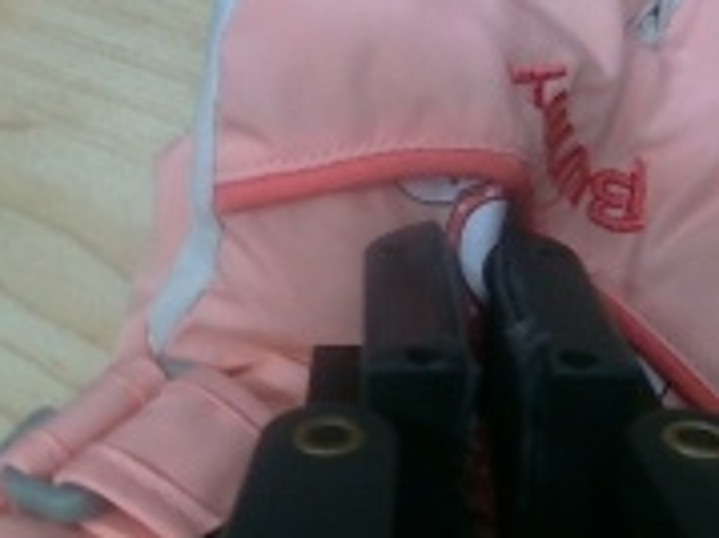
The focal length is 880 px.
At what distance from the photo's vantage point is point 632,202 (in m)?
0.110

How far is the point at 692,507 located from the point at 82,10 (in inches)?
6.07

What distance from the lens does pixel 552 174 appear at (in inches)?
4.37

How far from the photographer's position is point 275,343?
10.7 centimetres

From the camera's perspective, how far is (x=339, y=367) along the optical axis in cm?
8.7

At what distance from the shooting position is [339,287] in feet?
0.353

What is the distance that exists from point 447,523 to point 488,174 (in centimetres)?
4.2

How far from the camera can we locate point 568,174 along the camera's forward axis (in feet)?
0.367

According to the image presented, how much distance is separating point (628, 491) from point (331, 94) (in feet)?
0.202

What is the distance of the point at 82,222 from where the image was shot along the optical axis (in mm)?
151

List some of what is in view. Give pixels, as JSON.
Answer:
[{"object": "pink glove", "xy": [532, 86]}]

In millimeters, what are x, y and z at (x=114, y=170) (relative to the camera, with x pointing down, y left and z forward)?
(-17, 43, 154)

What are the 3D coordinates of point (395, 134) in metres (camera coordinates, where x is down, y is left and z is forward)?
(-0.016, -0.004, 0.106)

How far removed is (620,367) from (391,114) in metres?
0.046

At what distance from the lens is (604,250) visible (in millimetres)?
108
